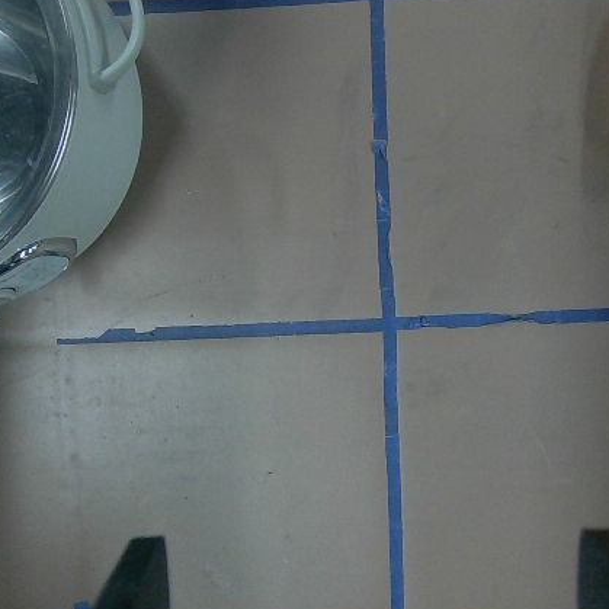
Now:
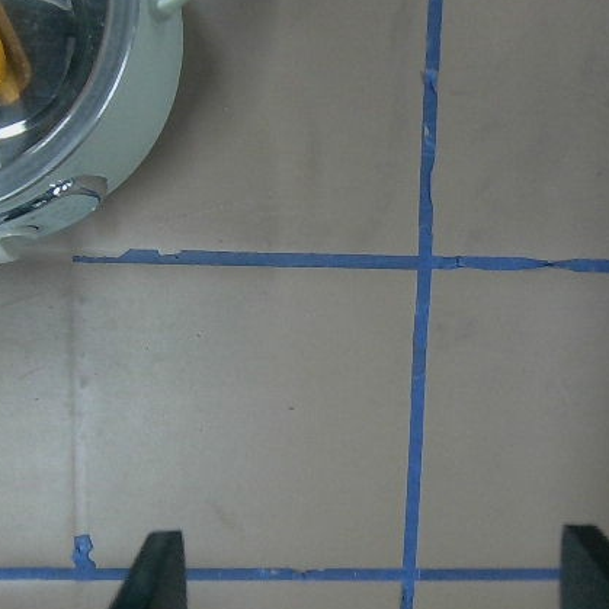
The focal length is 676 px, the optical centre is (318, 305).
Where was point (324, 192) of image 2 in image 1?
[287, 263]
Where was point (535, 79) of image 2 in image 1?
[483, 139]
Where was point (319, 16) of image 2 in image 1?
[269, 99]
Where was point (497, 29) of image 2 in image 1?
[442, 96]
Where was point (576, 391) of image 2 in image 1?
[552, 442]
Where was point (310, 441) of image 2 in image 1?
[290, 503]
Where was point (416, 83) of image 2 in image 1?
[366, 153]
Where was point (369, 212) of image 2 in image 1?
[331, 280]
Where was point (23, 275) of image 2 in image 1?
[14, 359]
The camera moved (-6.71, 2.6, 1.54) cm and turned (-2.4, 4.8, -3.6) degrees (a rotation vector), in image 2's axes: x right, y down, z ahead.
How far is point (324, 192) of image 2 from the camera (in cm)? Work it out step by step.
In image 1: (287, 263)
Lens distortion: small
Without the rotation = (287, 263) rotated by (2.4, -4.8, 3.6) degrees = (233, 230)
Disparity in x = 233 - 324 = -91 px
Pixels from centre = 233 - 318 = -85 px
Depth = (focal length * move right - pixels from centre * move ahead) / disparity = (676 * (-6.71) - (-85) * 1.54) / (-91) = (-4535.96 - (-130.9)) / (-91) = -4405.06 / (-91) = 48.4 cm
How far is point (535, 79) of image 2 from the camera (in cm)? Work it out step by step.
In image 1: (483, 139)
Lens distortion: small
Without the rotation = (483, 139) rotated by (2.4, -4.8, 3.6) degrees = (436, 121)
Disparity in x = 436 - 535 = -99 px
Pixels from centre = 436 - 318 = 118 px
Depth = (focal length * move right - pixels from centre * move ahead) / disparity = (676 * (-6.71) - 118 * 1.54) / (-99) = (-4535.96 - 181.72) / (-99) = -4717.68 / (-99) = 47.7 cm
